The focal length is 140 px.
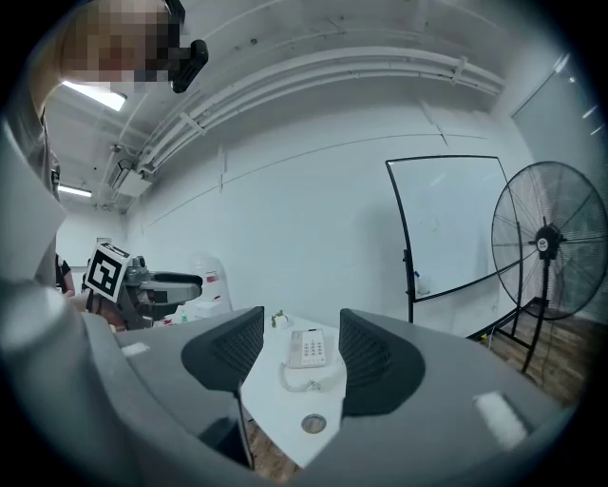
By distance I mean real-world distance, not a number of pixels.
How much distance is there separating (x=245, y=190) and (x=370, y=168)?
3.929 ft

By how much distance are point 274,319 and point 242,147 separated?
1.783 meters

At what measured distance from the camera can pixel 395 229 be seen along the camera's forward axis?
3.257ft

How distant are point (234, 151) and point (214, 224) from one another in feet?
3.002

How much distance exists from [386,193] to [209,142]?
2371mm

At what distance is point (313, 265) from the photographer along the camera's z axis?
1.153 metres

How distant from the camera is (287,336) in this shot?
72.7cm

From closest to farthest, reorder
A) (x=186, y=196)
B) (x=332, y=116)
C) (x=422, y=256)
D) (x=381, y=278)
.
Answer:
(x=422, y=256) → (x=381, y=278) → (x=332, y=116) → (x=186, y=196)

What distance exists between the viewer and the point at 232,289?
1366 mm

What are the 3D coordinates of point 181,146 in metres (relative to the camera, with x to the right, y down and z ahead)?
(-1.529, -1.196, 1.329)

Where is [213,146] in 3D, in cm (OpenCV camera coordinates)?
(-122.4, -129.9, 161.4)

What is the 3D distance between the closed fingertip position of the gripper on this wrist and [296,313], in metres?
1.210

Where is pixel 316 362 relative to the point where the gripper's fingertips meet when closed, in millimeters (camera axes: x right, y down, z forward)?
(68, 423, 349)

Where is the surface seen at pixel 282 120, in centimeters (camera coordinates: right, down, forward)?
(-20.8, -135.5, 134.3)

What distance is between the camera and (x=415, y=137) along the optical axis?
0.954m

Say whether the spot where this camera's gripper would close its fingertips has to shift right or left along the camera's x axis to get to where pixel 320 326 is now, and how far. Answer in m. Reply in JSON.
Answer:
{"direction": "right", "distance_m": 0.124}

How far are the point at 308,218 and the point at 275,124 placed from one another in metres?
1.200

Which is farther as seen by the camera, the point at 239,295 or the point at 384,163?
the point at 239,295

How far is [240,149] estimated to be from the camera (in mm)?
1462

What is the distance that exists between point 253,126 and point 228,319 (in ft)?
6.793

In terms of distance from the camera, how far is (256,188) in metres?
1.349

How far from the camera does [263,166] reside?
1347mm

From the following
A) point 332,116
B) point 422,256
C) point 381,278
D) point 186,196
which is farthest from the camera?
point 186,196

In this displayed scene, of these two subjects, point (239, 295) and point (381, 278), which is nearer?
point (381, 278)

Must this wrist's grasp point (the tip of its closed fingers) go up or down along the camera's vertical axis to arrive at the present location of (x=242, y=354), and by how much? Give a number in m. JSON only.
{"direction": "down", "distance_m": 0.023}

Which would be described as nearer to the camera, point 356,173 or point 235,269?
point 356,173

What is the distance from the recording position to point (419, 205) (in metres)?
0.699
